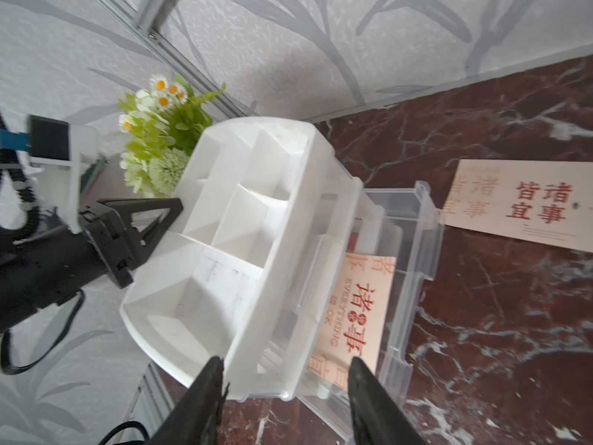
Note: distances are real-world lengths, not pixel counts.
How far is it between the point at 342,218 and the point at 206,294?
0.583ft

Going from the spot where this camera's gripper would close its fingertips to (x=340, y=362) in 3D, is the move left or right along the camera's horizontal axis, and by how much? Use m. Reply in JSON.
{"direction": "right", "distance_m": 0.054}

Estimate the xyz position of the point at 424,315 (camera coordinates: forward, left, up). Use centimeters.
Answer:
(32.6, -16.1, -11.0)

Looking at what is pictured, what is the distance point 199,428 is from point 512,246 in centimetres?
35.8

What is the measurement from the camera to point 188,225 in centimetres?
26.6

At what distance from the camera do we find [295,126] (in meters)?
0.239

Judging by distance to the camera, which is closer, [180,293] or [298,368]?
[298,368]

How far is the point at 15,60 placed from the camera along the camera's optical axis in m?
0.465

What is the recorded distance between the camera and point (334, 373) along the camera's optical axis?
28.9 cm

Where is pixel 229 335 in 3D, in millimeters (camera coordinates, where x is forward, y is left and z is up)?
(240, 66, -102)

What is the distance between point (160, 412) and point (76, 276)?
549 millimetres

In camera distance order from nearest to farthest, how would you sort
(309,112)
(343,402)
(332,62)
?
(343,402) < (332,62) < (309,112)

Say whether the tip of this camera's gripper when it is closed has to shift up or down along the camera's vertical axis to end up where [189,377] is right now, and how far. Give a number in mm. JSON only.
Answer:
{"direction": "down", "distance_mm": 68}

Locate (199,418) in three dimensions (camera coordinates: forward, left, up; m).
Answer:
(0.067, 0.027, -0.051)

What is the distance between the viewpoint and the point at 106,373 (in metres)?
0.632

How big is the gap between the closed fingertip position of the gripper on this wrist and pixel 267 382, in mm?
156

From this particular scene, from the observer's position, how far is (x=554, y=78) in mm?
340

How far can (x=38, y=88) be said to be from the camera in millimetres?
491

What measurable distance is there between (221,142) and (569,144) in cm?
40.7

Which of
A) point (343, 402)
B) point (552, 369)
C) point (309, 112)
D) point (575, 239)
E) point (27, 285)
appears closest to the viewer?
point (27, 285)

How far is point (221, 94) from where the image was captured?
74.1 centimetres

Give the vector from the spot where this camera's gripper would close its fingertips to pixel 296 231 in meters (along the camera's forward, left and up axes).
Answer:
(0.129, -0.004, 0.044)

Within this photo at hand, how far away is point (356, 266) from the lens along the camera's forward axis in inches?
12.68

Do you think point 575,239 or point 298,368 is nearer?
point 298,368

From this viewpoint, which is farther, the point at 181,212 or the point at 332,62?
the point at 332,62

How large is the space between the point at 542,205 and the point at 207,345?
0.395 meters

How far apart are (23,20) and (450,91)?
0.814 metres
